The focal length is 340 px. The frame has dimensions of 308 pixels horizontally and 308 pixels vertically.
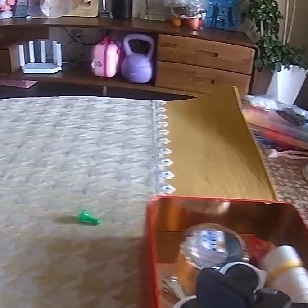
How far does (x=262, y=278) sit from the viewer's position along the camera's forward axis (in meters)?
0.30

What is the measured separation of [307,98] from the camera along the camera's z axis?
1.83 m

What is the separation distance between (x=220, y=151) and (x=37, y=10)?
1.77 metres

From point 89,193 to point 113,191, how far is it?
0.03m

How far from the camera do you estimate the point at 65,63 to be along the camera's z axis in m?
1.99

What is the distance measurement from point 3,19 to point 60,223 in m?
1.93

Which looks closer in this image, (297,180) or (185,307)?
(185,307)

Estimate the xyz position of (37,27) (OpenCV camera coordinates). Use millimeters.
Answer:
(-658, -773, 1824)

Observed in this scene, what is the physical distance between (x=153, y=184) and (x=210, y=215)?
127 mm

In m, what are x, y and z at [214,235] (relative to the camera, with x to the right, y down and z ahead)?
(0.063, 0.080, 0.330)

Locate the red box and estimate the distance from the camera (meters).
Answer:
[152,268], 0.278 meters

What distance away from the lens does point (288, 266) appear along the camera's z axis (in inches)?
11.96

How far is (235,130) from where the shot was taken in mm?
626

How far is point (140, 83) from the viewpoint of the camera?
5.873 feet

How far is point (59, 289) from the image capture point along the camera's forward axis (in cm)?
30.7

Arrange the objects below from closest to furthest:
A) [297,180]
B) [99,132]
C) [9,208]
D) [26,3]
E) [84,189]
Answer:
[9,208]
[84,189]
[297,180]
[99,132]
[26,3]

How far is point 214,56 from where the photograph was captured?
5.458 ft

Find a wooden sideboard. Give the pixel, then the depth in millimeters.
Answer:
(74,52), 2025 millimeters

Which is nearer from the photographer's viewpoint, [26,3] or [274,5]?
[274,5]
